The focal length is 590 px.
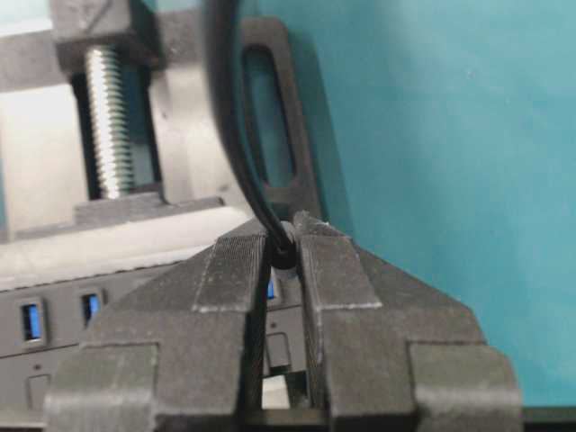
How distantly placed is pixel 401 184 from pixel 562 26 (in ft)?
0.386

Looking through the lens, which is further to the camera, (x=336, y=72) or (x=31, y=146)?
(x=336, y=72)

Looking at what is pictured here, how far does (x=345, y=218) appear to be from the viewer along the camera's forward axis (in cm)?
27.3

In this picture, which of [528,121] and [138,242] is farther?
[528,121]

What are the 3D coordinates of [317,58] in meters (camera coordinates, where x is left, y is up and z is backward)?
(-0.016, 0.081, -0.286)

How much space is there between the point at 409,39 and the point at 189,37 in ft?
0.358

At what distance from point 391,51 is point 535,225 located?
10.8 centimetres

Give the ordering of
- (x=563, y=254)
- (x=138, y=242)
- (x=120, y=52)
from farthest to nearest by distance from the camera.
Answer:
(x=563, y=254) → (x=120, y=52) → (x=138, y=242)

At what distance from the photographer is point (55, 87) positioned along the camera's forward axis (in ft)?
0.812

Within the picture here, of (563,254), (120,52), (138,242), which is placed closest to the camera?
(138,242)

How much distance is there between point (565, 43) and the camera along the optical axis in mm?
292

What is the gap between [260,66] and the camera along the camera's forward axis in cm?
28.4

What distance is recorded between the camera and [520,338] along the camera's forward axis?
0.873ft

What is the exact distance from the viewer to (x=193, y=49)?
0.837 ft

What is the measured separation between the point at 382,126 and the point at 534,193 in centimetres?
7.9

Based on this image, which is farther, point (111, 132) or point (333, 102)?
point (333, 102)

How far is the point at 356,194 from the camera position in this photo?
0.275 meters

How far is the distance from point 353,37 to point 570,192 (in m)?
0.128

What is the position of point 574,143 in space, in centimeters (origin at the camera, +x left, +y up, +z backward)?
(-14.0, 3.9, -28.3)

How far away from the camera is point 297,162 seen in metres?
0.267

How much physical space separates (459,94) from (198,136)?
130 millimetres

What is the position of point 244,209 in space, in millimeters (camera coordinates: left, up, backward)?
(15, 5, -219)

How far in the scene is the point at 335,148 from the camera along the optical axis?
0.278m
